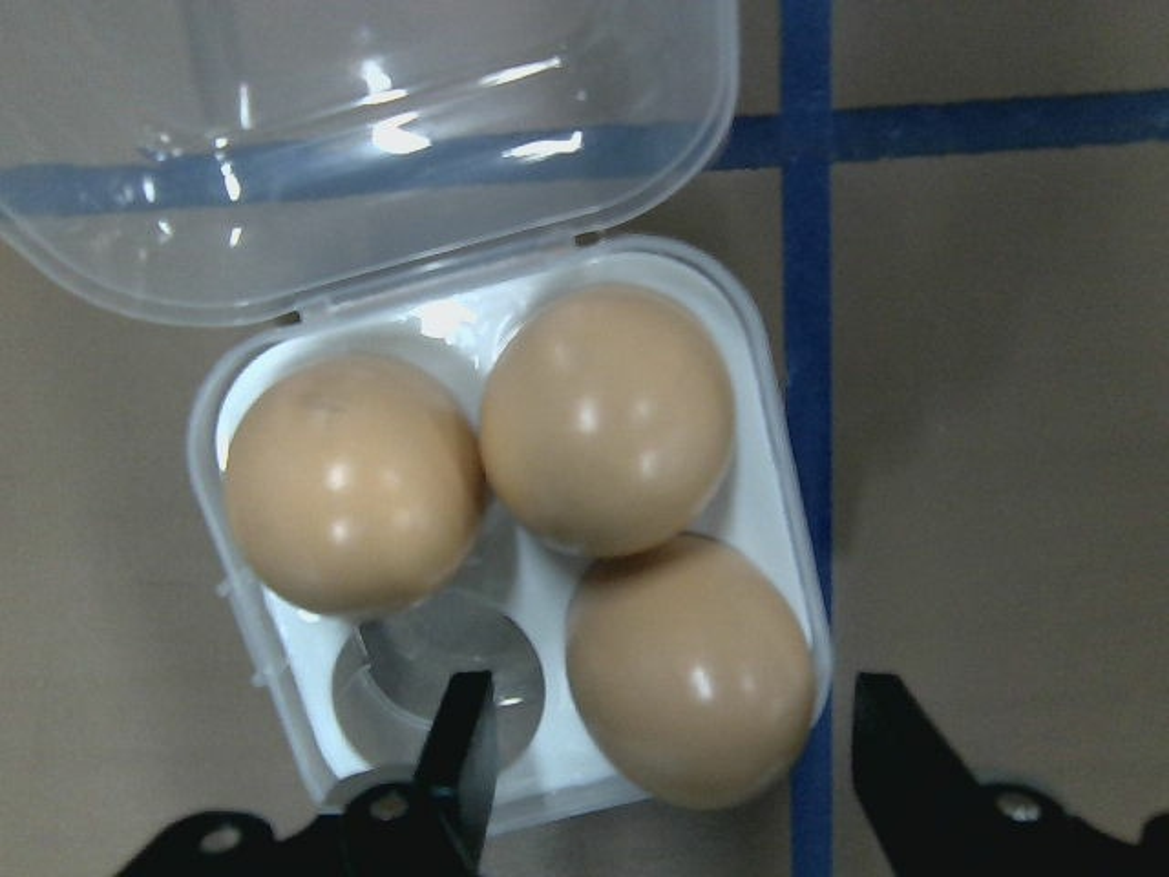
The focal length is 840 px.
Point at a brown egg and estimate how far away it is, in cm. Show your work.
Location: (691, 680)
Edge pixels: (580, 711), (804, 639)
Apparent span = sqrt((804 - 580)^2 + (711 - 639)^2) = 235 px
Physical span: about 4.0 cm
Depth = focal length * physical span / apparent span = 840 * 4.0 / 235 = 14.3 cm
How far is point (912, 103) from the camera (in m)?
0.168
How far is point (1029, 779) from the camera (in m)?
0.198
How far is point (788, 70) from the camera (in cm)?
16.6
